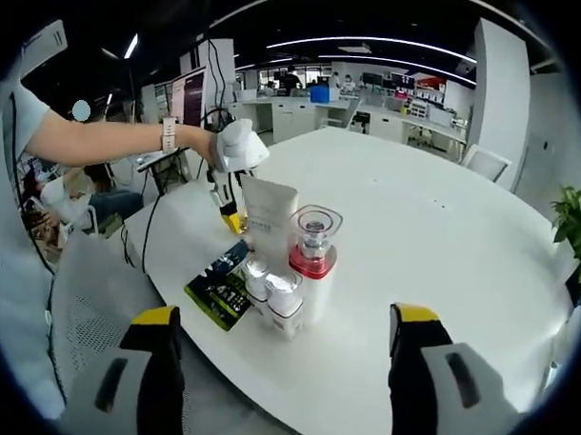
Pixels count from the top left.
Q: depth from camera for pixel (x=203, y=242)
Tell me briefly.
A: About 0.37 m.
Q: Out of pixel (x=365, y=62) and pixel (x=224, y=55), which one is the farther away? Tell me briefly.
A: Pixel (x=365, y=62) is deeper.
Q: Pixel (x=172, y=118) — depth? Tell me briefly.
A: About 0.25 m.
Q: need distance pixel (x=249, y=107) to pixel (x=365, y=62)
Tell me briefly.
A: Just about 3.65 m.
